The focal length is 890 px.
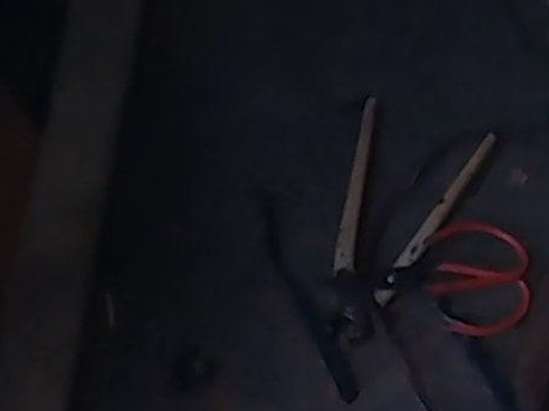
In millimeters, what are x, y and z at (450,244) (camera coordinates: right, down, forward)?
(140, 31, 698)

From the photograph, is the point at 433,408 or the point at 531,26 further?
the point at 531,26

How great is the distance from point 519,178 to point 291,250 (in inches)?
7.89

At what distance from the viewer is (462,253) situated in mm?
692

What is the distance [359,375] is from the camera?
670 mm

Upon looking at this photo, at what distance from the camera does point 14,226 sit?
75.6cm

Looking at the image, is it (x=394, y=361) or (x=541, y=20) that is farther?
(x=541, y=20)

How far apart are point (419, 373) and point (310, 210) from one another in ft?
0.52

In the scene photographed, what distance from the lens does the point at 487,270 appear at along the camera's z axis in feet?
2.24

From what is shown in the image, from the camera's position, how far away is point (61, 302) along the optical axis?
73.2 cm

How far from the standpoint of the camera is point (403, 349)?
2.194ft

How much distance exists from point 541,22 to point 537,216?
0.21 meters

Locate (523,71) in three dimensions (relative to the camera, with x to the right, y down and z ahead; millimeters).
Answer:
(223, -121, 781)

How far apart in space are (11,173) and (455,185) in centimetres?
36.7

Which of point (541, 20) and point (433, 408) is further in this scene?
point (541, 20)

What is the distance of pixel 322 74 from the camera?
0.81 metres

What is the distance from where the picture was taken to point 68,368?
70.3 cm

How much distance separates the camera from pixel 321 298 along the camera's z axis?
69.3 cm

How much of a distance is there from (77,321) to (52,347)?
2.7 centimetres

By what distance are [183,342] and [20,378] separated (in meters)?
0.12

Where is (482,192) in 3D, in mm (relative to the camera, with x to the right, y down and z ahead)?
(172, -11, 722)
